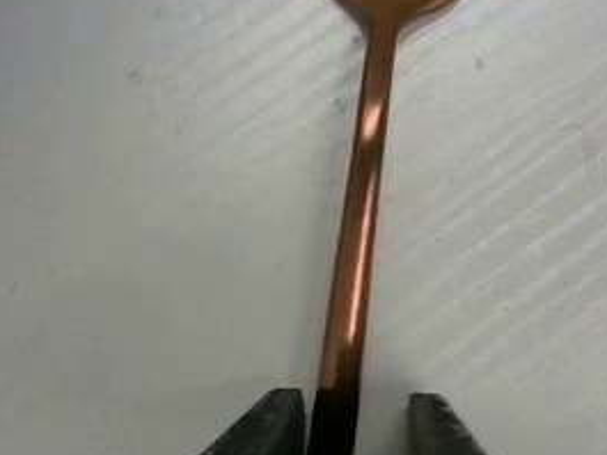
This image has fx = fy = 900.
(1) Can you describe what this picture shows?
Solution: A shiny copper-coloured utensil lies on a pale, whitish surface with faint diagonal lines and small marks. Its wider end is cut off at the top of the picture. Two dark gripper fingertips show at the bottom, one on each side of the handle.
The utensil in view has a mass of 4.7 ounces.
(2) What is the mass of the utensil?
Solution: The utensil has a mass of 4.7 ounces.
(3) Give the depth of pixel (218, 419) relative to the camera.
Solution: 153 mm.
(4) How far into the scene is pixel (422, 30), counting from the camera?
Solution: 153 mm.
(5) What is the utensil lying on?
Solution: It is lying on a pale, whitish surface with faint diagonal lines.
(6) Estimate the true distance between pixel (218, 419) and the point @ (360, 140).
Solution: 53 mm.
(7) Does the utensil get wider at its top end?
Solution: Yes, it flares out at the top edge of the picture.
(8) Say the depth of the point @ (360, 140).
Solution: 150 mm.
